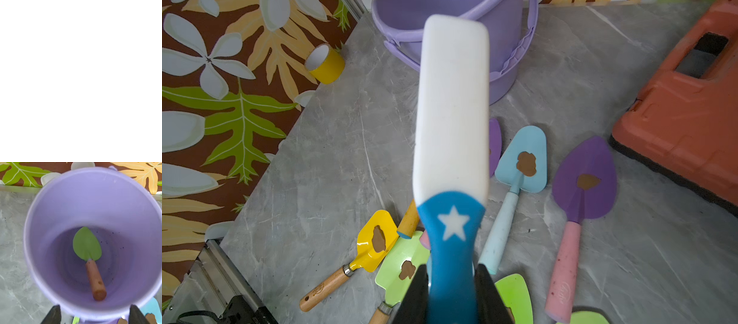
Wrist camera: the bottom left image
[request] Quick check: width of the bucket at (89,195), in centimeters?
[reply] 20.5 centimeters
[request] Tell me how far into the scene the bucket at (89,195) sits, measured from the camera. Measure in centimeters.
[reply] 26.5 centimeters
